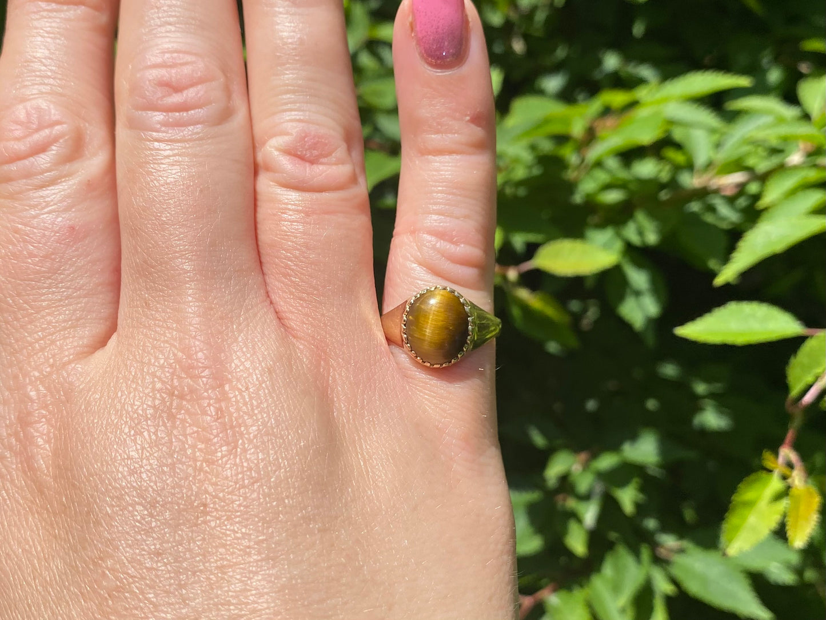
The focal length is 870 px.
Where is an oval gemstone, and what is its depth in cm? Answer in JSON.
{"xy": [437, 326], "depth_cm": 12.1}
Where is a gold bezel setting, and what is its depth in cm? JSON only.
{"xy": [469, 326], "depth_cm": 12.3}
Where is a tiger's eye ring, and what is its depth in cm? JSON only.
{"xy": [439, 326], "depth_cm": 12.1}
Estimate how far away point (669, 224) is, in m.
0.148
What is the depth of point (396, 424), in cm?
12.2
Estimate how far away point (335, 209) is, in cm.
12.8
